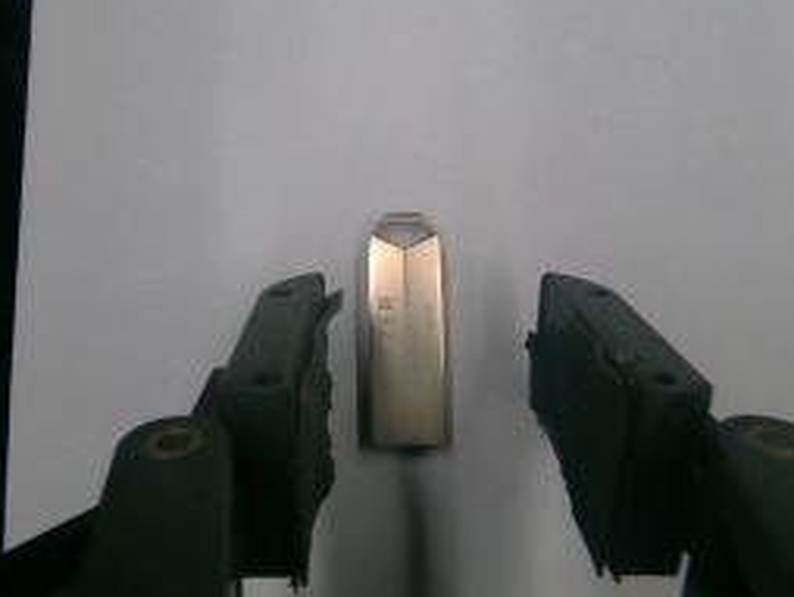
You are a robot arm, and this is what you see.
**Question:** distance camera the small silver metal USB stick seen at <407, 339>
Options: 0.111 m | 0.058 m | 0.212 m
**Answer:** 0.111 m

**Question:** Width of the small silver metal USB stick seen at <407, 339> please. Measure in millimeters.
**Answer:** 15 mm

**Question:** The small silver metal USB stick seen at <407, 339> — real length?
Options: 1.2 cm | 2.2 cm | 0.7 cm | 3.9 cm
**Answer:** 3.9 cm

